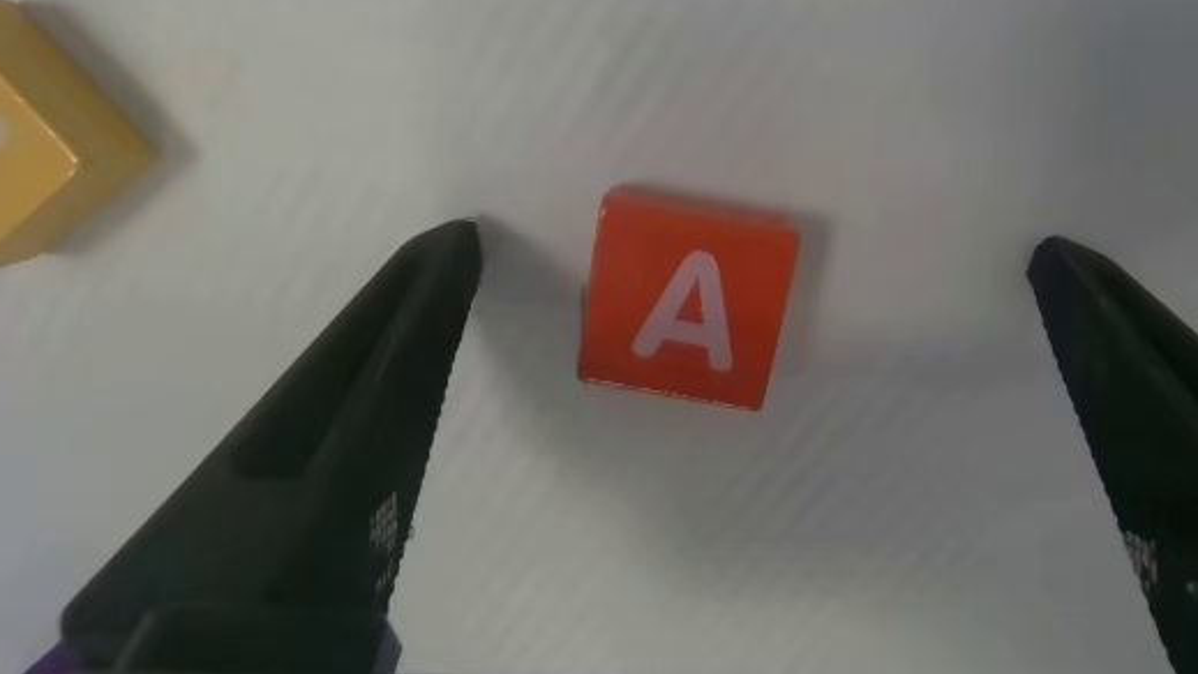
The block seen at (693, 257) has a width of three centimetres.
